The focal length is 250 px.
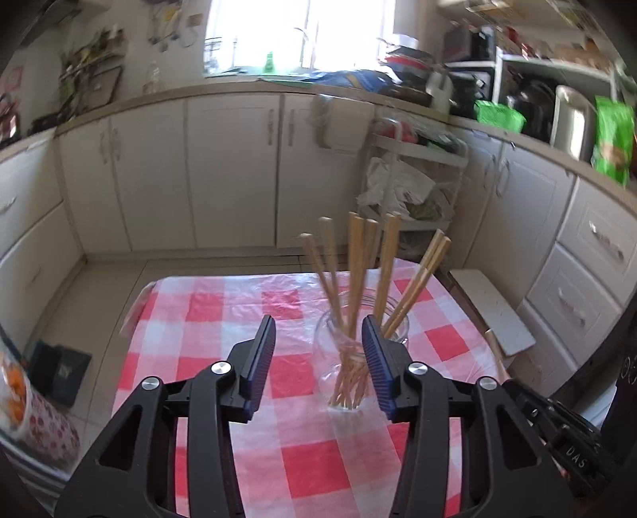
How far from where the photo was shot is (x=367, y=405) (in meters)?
0.231

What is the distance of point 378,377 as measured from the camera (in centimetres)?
8.5

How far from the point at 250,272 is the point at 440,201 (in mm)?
838

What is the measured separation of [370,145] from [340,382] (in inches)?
33.65

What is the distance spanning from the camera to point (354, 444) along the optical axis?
193mm

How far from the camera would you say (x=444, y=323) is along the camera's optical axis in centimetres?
33.8

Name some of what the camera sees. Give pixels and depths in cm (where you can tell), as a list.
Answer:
- red-and-white checked tablecloth (223, 310): 32.2 cm
- patterned container (36, 414)
- clear glass jar (350, 378)
- white rack (414, 171): 76.7 cm

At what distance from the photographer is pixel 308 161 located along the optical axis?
2.785ft

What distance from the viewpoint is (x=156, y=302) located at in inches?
12.19

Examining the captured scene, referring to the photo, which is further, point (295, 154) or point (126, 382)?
point (295, 154)

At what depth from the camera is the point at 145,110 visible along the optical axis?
632 millimetres

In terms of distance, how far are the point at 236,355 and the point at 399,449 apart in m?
0.222

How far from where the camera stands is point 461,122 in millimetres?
827

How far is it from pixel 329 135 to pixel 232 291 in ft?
2.072

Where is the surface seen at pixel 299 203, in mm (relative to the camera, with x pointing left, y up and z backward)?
(64, 213, -930)

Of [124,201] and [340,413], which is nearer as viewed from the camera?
[340,413]

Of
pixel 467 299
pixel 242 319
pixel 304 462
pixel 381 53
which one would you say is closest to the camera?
pixel 304 462

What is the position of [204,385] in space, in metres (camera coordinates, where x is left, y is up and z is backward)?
(0.035, -0.040, -0.064)
